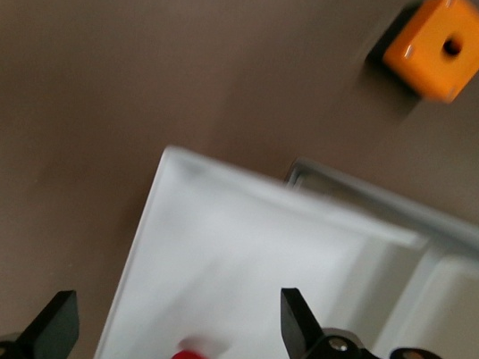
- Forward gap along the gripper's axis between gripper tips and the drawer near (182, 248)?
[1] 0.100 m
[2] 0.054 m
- [1] 0.100 m
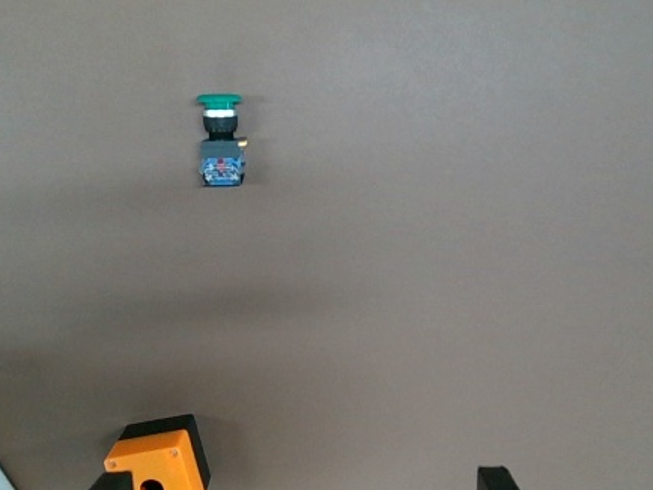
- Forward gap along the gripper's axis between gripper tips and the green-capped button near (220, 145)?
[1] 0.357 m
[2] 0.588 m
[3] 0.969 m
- [1] 0.357 m
